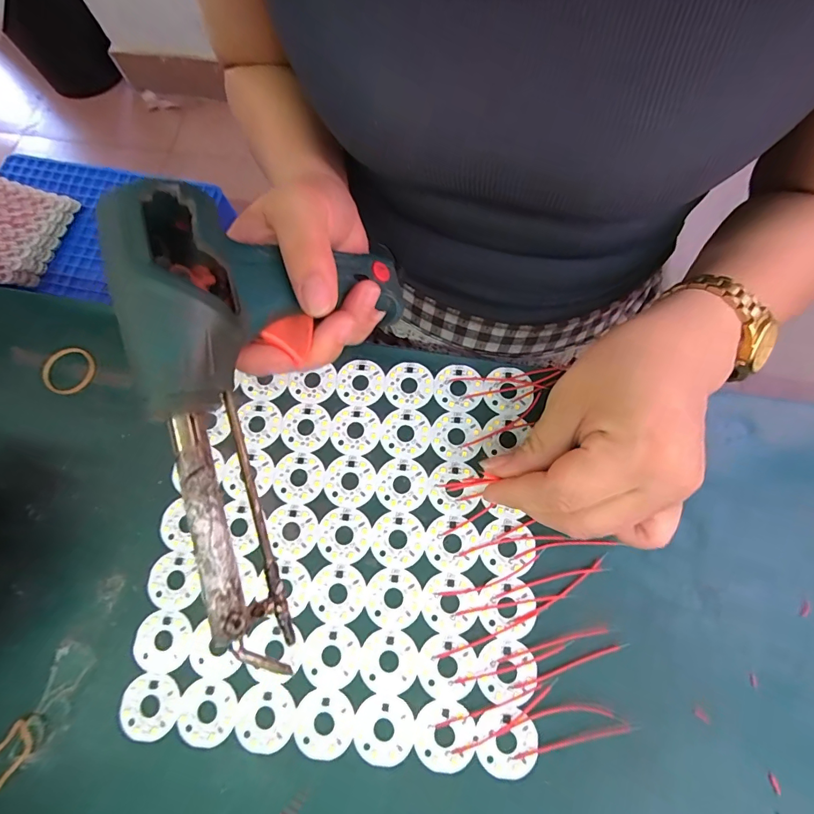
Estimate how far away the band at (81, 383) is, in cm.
27.6
